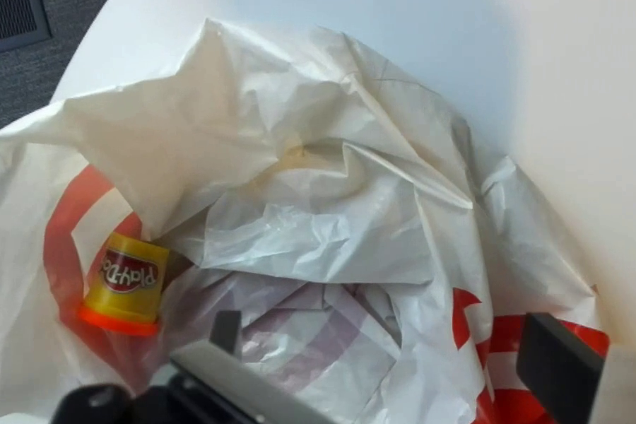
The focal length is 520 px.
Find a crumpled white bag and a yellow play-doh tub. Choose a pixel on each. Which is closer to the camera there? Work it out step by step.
Crumpled white bag: at (283, 92), depth: about 26.8 cm
Yellow play-doh tub: at (125, 283), depth: about 31.4 cm
Depths: 26.8 < 31.4
Closer: crumpled white bag
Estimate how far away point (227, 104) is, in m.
0.287
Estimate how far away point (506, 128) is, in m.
0.333
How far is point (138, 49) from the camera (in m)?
0.335
